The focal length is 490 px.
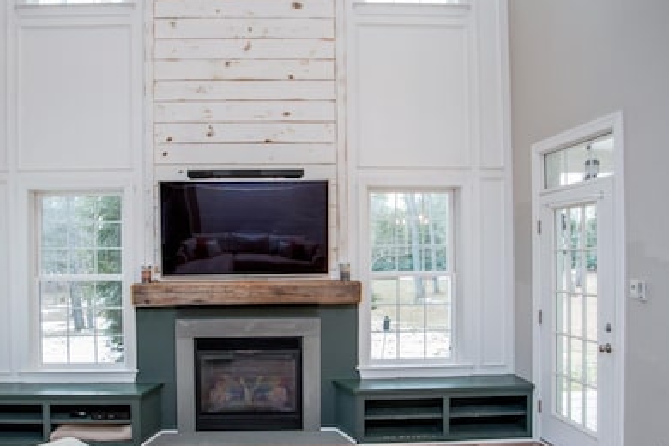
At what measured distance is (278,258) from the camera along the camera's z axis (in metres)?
4.07

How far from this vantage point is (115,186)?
4.02 m

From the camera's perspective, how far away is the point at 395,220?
450 cm

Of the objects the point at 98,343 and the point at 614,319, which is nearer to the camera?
the point at 614,319

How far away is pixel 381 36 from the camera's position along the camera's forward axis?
4.51 metres

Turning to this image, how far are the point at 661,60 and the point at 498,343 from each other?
241 cm

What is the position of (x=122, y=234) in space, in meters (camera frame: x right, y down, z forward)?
(-1.82, 0.10, 4.02)

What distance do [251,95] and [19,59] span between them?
1.99 metres

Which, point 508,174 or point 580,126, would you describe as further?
point 508,174

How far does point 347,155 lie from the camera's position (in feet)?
14.3

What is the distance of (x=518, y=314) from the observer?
4386 mm

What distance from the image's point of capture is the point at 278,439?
380 centimetres

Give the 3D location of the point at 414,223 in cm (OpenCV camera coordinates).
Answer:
(68, 2, 454)

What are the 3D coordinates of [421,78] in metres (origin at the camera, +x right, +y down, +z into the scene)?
(0.71, -1.24, 4.55)

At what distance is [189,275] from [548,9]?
11.4ft

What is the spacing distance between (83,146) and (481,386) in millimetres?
3833

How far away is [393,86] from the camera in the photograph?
14.7ft

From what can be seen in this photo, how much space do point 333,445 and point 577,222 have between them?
2424mm

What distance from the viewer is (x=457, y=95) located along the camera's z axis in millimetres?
4582

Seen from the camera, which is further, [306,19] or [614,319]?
[306,19]

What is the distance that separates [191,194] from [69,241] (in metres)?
1.20
